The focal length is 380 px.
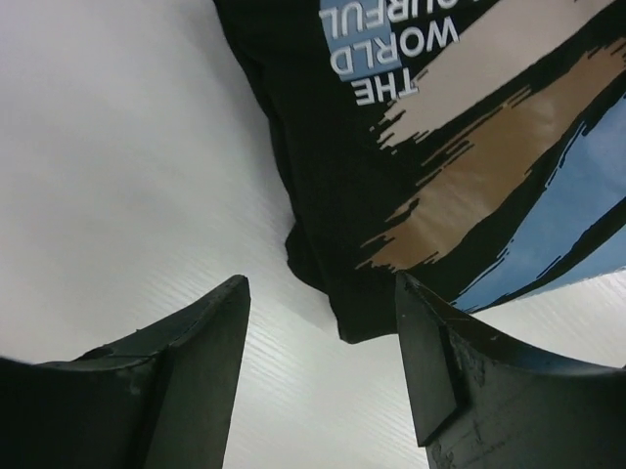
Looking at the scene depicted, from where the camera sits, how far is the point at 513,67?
0.628ft

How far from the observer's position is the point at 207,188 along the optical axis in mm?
218

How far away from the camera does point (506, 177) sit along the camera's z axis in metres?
0.20

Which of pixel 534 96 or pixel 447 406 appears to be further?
pixel 534 96

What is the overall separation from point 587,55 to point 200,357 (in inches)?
9.17

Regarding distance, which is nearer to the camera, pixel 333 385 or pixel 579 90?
pixel 579 90

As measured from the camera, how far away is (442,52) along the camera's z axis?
7.32 inches

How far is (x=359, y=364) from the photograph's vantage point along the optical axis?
0.26 metres

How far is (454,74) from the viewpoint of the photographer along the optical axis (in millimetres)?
187

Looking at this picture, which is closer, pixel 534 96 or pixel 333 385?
pixel 534 96

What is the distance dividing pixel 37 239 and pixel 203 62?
0.14 meters

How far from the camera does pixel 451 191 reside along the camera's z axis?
0.634 ft

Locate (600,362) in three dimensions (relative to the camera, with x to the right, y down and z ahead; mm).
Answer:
(219, 99, 294)

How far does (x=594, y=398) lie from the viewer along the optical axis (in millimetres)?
45

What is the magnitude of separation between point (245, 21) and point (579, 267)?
221mm

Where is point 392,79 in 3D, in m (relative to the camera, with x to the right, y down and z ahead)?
(0.036, -0.075, 0.184)

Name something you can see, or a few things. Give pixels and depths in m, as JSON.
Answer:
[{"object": "white table", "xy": [117, 147], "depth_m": 0.207}, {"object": "black shirt", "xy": [440, 147], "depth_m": 0.189}]

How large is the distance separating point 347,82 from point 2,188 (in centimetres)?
19.2
